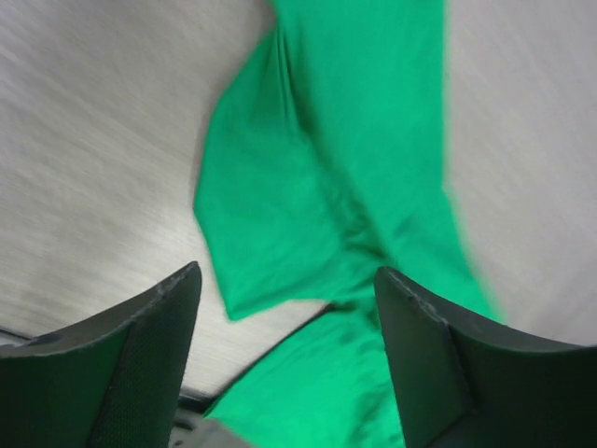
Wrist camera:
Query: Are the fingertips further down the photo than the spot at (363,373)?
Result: No.
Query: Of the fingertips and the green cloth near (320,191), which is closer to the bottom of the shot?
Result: The fingertips.
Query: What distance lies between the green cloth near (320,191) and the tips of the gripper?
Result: 12.1cm.
